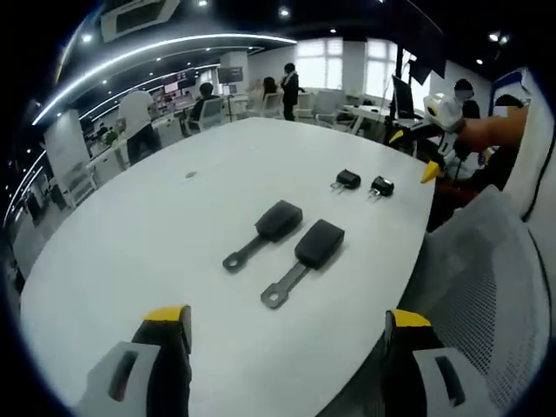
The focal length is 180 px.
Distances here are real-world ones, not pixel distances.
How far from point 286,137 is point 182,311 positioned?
26.73 inches

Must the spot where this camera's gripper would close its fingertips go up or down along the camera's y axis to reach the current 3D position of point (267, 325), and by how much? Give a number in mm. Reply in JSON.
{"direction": "down", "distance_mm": 63}

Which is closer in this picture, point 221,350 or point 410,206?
point 221,350

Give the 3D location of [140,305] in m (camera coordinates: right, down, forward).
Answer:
(-0.211, 0.120, 0.186)

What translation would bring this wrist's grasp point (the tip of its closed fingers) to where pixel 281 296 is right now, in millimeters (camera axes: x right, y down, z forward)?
(-10, 35, 104)

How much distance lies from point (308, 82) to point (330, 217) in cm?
451.5

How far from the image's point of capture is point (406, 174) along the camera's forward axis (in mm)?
483

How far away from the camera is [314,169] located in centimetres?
45.7

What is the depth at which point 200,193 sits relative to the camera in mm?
380

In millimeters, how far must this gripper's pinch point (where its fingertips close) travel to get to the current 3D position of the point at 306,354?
105

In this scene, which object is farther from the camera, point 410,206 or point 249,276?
point 410,206

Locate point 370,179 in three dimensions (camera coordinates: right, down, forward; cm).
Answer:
(22.0, -11.2, 43.6)

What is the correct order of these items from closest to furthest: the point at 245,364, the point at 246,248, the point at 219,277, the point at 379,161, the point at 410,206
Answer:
the point at 245,364
the point at 219,277
the point at 246,248
the point at 410,206
the point at 379,161

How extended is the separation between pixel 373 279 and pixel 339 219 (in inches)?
5.07

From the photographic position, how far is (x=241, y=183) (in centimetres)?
40.8

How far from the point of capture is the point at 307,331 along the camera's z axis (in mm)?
189

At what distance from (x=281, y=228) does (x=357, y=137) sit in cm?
65.5

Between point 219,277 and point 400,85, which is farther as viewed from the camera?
point 400,85

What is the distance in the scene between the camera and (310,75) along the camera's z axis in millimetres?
3267

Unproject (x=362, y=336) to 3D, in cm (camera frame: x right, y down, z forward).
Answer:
(9.3, 13.8, 17.9)

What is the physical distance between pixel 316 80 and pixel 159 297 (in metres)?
4.659

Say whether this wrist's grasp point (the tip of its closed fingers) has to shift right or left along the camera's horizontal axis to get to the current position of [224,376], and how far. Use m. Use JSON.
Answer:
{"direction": "left", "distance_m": 0.071}

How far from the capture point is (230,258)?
259 millimetres

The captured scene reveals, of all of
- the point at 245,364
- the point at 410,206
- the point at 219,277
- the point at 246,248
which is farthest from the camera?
the point at 410,206

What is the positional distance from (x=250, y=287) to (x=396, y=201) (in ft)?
1.187

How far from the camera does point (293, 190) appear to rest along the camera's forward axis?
15.19 inches

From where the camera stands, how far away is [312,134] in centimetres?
69.2
